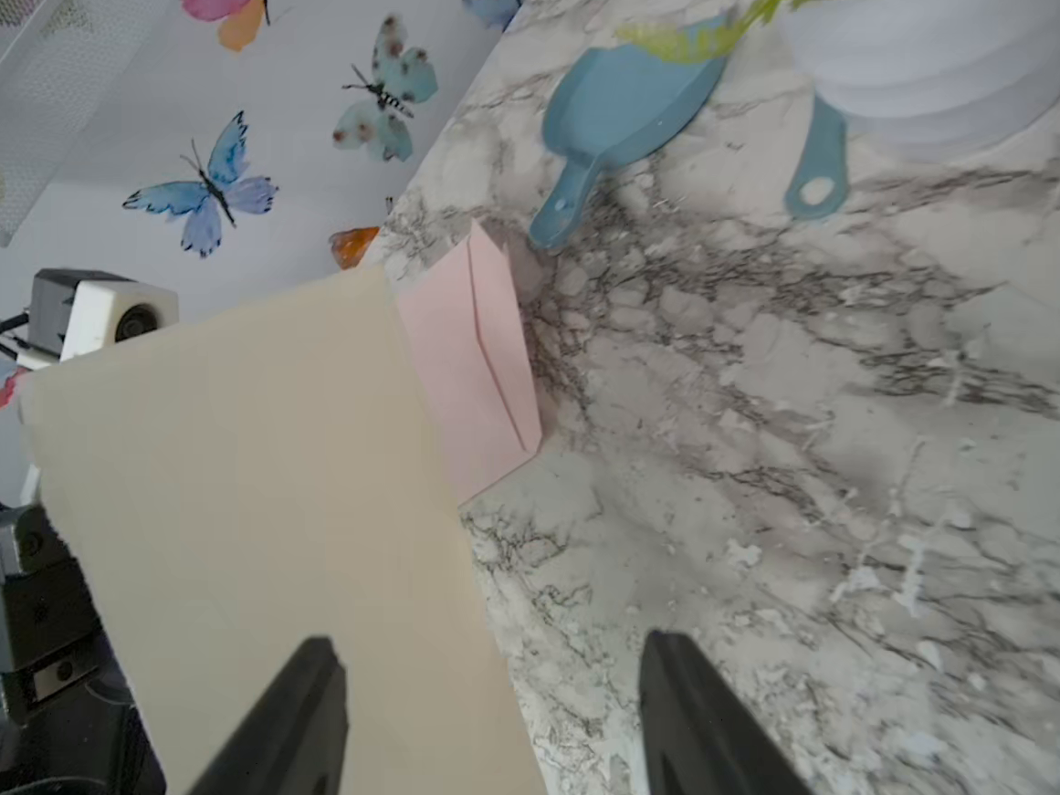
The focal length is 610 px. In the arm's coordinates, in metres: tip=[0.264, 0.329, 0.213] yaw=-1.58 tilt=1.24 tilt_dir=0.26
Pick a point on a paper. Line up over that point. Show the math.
Paper: at (463, 312)
Where the gripper would land: (835, 786)
Error right in the picture ~ -0.175 m
Error up in the picture ~ 0.295 m
Picture right, in the arm's axes = (cos(yaw), sin(yaw)) = (cos(-1.58), sin(-1.58)) = (-0.009, -1.000)
Picture up, in the arm's axes = (-sin(yaw), cos(yaw)) = (1.000, -0.009)
Move = error right * picture right + error up * picture up = -0.175 * (-0.009, -1.000) + 0.295 * (1.000, -0.009) = (0.297, 0.172) m
Goal = tip + move = (0.264, 0.329) + (0.297, 0.172) = (0.561, 0.501) m
Distance to move = sqrt(0.297**2 + 0.172**2) = 0.343 m
Lined up to begin with (within 0.02 m)? 0.343 >= 0.02, so no
